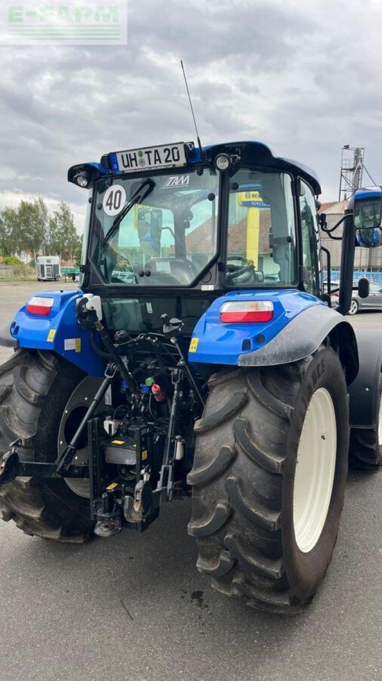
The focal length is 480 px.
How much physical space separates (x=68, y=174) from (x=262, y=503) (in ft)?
7.58

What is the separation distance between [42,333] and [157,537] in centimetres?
151

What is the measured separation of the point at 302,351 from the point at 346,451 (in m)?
1.12

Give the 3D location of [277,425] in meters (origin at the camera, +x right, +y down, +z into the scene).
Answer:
(0.37, 0.36, 2.05)

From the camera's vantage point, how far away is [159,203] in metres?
2.86

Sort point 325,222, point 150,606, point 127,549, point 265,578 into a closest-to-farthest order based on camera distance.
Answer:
1. point 265,578
2. point 150,606
3. point 127,549
4. point 325,222

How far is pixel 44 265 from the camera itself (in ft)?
153

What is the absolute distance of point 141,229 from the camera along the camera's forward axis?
296 centimetres

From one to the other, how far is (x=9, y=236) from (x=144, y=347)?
7482 centimetres

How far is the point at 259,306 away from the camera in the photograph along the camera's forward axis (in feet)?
7.19

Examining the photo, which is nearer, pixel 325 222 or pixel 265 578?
pixel 265 578

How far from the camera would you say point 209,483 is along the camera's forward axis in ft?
6.84

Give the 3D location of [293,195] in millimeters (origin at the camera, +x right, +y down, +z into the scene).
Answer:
(623, -880, 2908)

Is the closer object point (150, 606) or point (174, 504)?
point (150, 606)

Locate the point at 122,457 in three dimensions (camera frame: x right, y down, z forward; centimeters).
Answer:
(-37, 63, 259)

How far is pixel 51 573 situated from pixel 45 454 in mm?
690

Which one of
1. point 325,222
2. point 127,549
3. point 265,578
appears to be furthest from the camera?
point 325,222

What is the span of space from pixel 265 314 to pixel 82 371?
135cm

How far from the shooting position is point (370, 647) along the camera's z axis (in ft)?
7.11

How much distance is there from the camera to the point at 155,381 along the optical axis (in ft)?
9.09

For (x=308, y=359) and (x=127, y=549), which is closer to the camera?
(x=308, y=359)

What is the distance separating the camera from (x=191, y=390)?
2.71m

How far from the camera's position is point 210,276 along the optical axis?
2650mm
